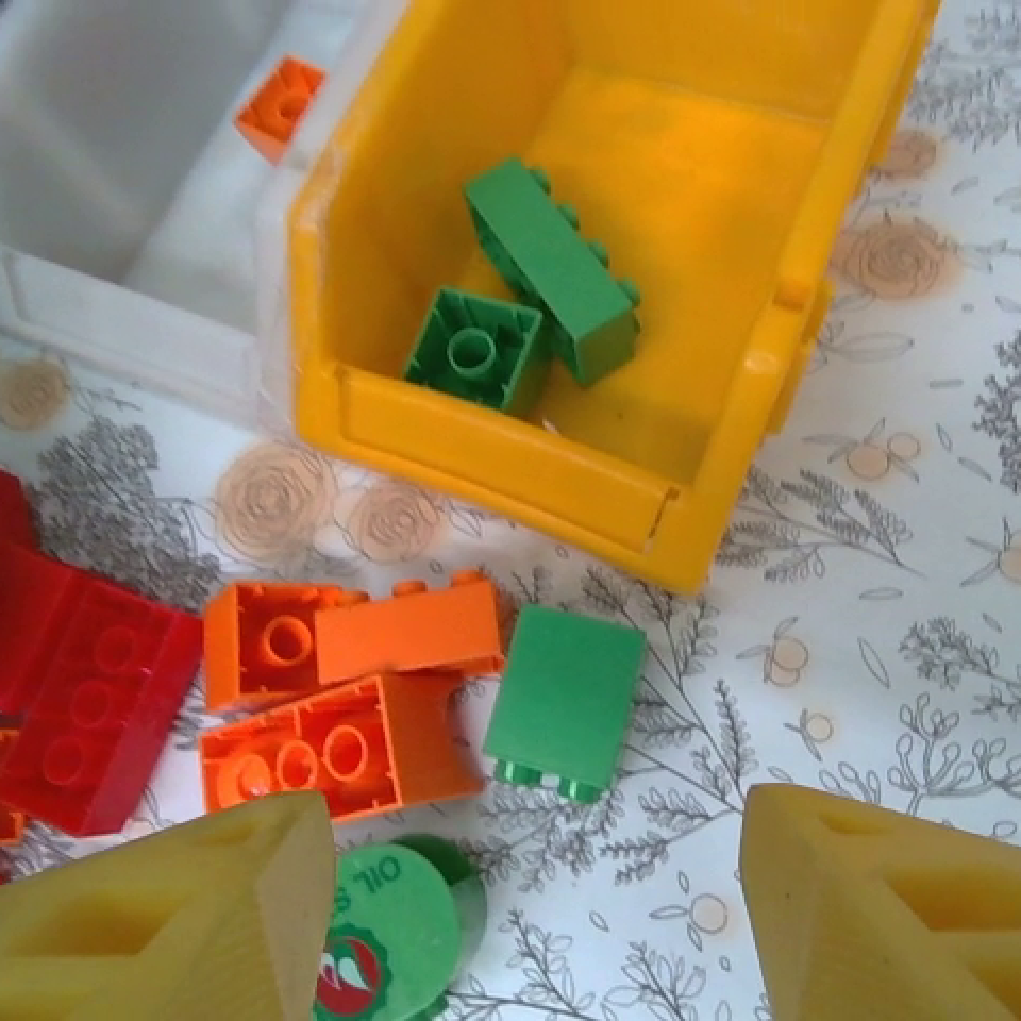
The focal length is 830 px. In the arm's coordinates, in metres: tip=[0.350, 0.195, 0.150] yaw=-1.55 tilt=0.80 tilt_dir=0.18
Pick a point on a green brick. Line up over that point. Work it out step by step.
Green brick: at (564, 703)
Spot straight below the gripper: (618, 817)
Offset right in the image ≈ -0.009 m
Offset up in the image ≈ 0.027 m
Image right, in the arm's axes = (cos(yaw), sin(yaw)) = (cos(-1.55), sin(-1.55)) = (0.021, -1.000)
Image up, in the arm's axes = (-sin(yaw), cos(yaw)) = (1.000, 0.021)
Move = offset right × image right + offset up × image up = -0.009 × (0.021, -1.000) + 0.027 × (1.000, 0.021) = (0.027, 0.010) m
Target = tip + move = (0.350, 0.195) + (0.027, 0.010) = (0.377, 0.205) m
Length of the move = √(0.027² + 0.010²) = 0.029 m
Lined up to begin with (within 0.02 m)? 0.029 ≥ 0.02, so no
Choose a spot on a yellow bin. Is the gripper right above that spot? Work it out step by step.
Yellow bin: at (479, 458)
Spot straight below the gripper: (618, 817)
Offset right in the image ≈ -0.028 m
Offset up in the image ≈ 0.088 m
Image right, in the arm's axes = (cos(yaw), sin(yaw)) = (cos(-1.55), sin(-1.55)) = (0.021, -1.000)
Image up, in the arm's axes = (-sin(yaw), cos(yaw)) = (1.000, 0.021)
Move = offset right × image right + offset up × image up = -0.028 × (0.021, -1.000) + 0.088 × (1.000, 0.021) = (0.087, 0.030) m
Target = tip + move = (0.350, 0.195) + (0.087, 0.030) = (0.437, 0.225) m
Length of the move = √(0.087² + 0.030²) = 0.092 m
Lined up (within 0.02 m)? 0.092 ≥ 0.02, so no
